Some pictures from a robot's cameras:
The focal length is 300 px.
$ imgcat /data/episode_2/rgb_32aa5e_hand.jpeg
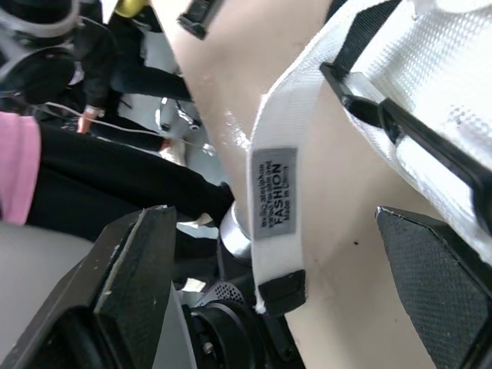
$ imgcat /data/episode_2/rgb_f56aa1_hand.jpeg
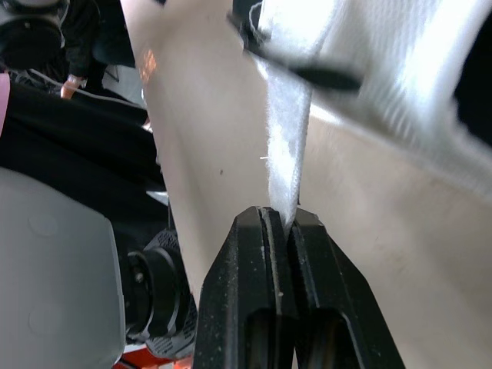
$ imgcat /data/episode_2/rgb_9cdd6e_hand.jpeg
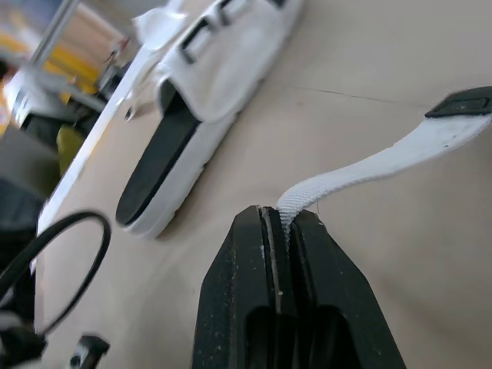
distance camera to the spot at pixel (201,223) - 22 centimetres
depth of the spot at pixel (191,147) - 23 centimetres
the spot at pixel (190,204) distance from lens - 25 centimetres
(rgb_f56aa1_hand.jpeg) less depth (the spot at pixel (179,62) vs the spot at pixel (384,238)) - The spot at pixel (384,238)
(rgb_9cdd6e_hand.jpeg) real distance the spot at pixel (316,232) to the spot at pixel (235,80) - 20 centimetres
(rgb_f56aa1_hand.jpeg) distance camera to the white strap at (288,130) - 8 centimetres
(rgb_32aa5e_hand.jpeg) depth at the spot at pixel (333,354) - 13 centimetres
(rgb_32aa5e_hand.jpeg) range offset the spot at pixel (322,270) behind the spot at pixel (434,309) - 7 centimetres
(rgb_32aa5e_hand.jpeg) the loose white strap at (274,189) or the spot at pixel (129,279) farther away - The loose white strap at (274,189)
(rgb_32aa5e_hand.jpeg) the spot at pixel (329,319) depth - 14 centimetres
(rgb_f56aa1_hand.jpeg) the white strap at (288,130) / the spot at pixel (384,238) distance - 6 centimetres
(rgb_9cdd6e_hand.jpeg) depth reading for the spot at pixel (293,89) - 22 centimetres
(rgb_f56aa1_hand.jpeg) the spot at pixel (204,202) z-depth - 16 centimetres
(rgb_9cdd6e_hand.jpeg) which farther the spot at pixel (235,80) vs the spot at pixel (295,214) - The spot at pixel (235,80)
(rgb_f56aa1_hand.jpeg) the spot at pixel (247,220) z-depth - 7 centimetres
